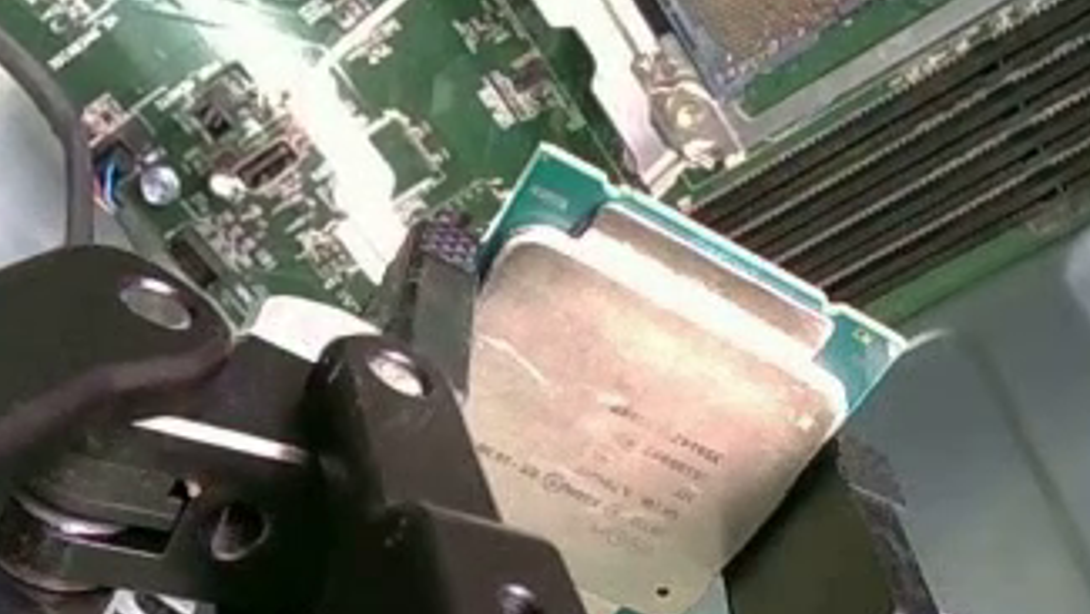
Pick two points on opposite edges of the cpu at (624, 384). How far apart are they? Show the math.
Real size ≈ 4.3 cm
Edges: (481, 274), (776, 501)
Size in pixels = √((776 - 481)² + (501 - 274)²) = 372 px
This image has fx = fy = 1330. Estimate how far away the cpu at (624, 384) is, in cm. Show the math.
Depth = focal length · real size / size in pixels = 1330 · 4.3 / 372 = 15.4 cm
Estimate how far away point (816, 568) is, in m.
0.143
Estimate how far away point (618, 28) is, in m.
0.252
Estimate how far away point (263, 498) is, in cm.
11.3
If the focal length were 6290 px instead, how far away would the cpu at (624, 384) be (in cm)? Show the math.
Depth = focal length · real size / size in pixels = 6290 · 4.3 / 372 = 72.7 cm
